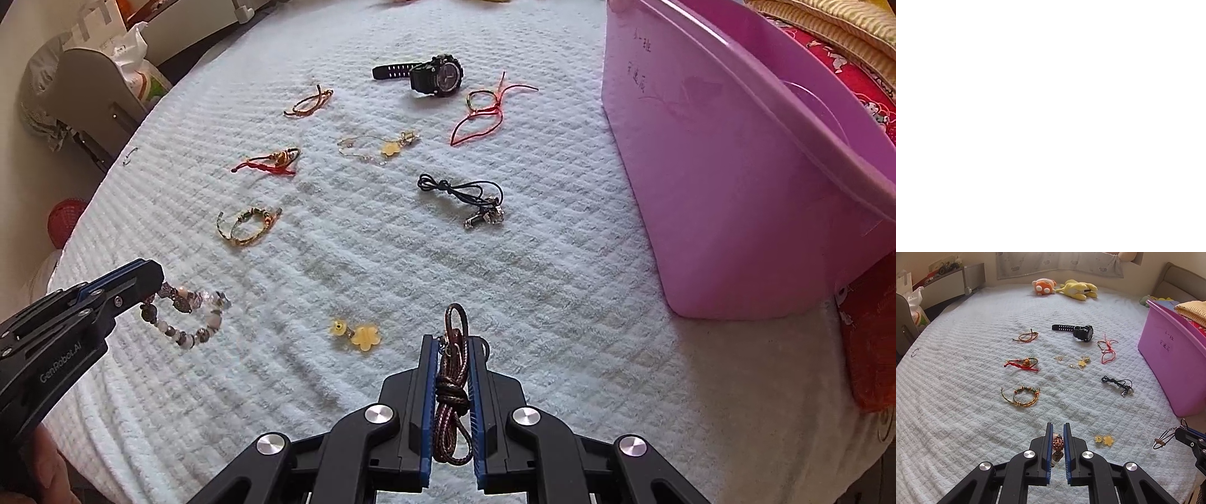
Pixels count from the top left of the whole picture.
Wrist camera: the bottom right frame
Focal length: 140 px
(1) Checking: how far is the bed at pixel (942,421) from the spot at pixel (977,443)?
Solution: Approx. 10.5 centimeters
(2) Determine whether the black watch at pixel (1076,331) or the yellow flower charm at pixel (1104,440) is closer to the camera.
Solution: The yellow flower charm
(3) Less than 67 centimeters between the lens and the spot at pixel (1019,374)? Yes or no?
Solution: Yes
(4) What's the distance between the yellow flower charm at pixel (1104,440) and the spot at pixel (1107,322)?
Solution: Approx. 49.8 centimeters
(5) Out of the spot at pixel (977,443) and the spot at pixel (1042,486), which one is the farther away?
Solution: The spot at pixel (977,443)
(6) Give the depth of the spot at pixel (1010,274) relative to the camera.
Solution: Approx. 95.9 centimeters
